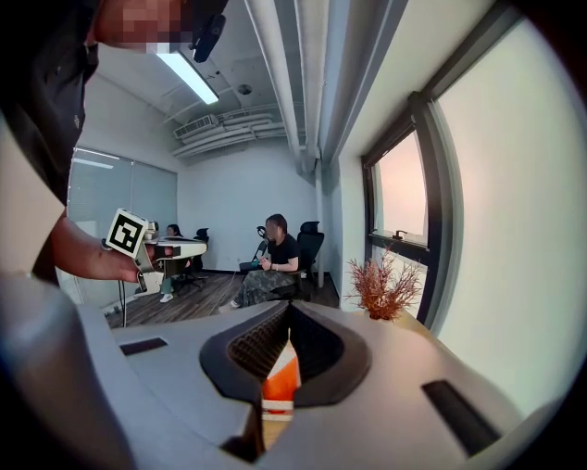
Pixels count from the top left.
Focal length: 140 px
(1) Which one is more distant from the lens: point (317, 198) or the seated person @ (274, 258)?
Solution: Point (317, 198).
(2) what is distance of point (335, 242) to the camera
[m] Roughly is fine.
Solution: 2.0 metres.
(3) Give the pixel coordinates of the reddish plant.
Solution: (383, 287)
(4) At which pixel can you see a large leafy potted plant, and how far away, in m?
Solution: I can't find the large leafy potted plant in this picture.
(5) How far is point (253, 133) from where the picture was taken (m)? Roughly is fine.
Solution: 2.1 metres.
